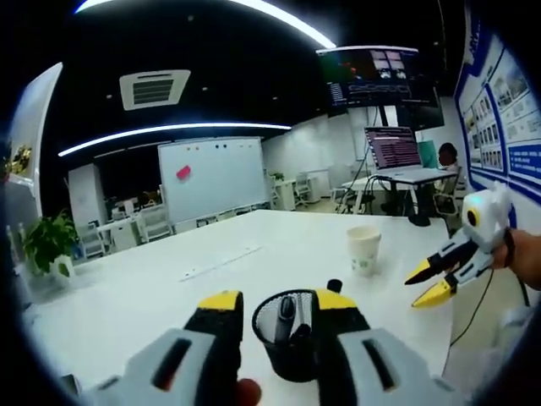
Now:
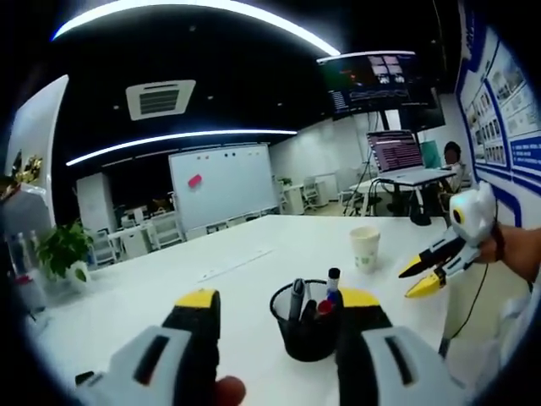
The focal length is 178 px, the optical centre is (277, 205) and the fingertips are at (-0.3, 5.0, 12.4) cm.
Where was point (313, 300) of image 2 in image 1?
[305, 324]
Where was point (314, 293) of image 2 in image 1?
[306, 311]
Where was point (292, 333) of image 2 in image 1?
[279, 356]
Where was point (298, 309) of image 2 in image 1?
[287, 334]
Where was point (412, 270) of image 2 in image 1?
[420, 276]
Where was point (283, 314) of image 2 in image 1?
[268, 335]
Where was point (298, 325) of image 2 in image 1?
[287, 348]
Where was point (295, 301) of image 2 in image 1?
[283, 327]
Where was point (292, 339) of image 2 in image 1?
[280, 361]
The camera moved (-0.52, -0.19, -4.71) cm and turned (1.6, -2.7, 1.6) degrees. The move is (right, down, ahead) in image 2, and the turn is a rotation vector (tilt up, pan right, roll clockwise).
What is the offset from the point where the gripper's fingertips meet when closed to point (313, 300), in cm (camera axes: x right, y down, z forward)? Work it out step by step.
In image 1: (305, 324)
Lens distortion: too large to triangulate
Depth: about 15.3 cm
Right of the camera: about 3.5 cm
Down from the camera: about 9.2 cm
Offset = (right, down, depth) - fingertips = (3.5, 9.2, 15.3) - (-0.3, 5.0, 12.4) = (3.8, 4.2, 2.9) cm
Would closing now pinch that exact spot? no
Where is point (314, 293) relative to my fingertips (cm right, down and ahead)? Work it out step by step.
In image 1: (306, 311)
Lens distortion: too large to triangulate
Depth: about 22.8 cm
Right of the camera: about 5.3 cm
Down from the camera: about 12.4 cm
Offset = (right, down, depth) - fingertips = (5.3, 12.4, 22.8) - (-0.3, 5.0, 12.4) = (5.6, 7.4, 10.4) cm
Would closing now pinch that exact spot? no
